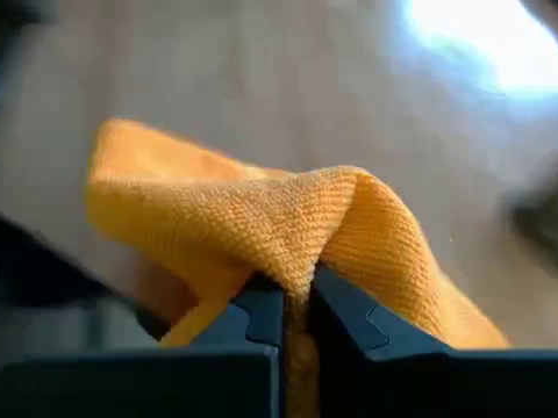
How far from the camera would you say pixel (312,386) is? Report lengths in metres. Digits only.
0.082
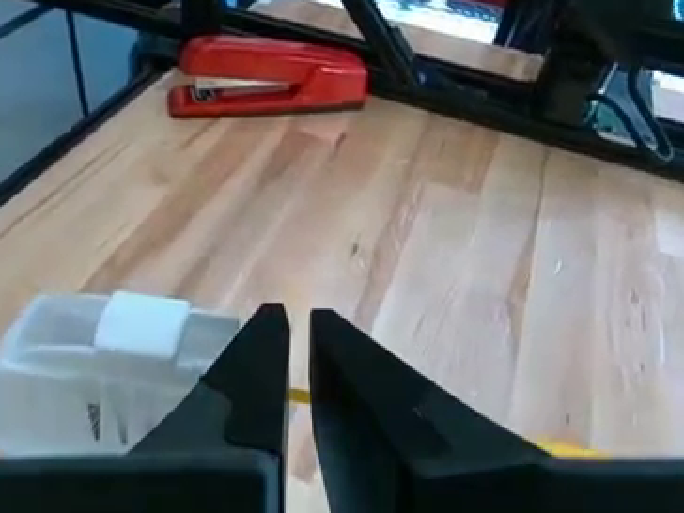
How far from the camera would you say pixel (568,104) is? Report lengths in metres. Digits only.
0.544
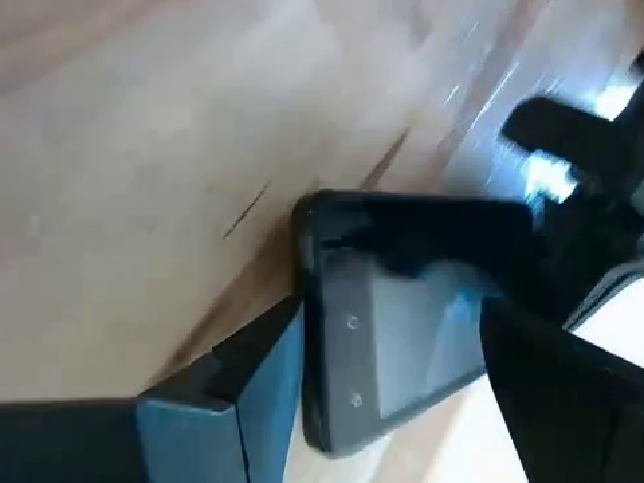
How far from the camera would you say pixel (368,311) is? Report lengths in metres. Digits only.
0.140
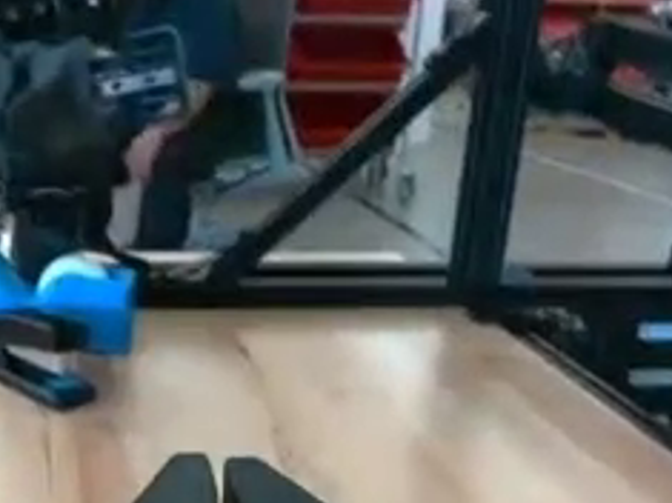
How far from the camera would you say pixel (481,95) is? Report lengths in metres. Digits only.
0.808
